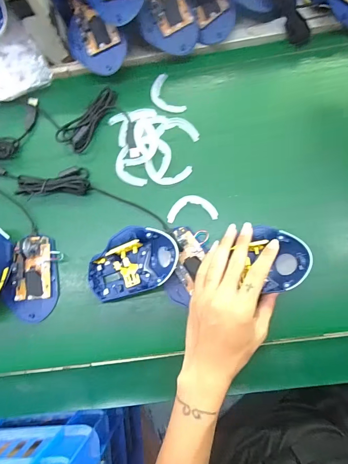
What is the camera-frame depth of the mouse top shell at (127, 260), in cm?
36.5
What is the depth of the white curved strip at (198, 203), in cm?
39.3
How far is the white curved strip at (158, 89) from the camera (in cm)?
42.3
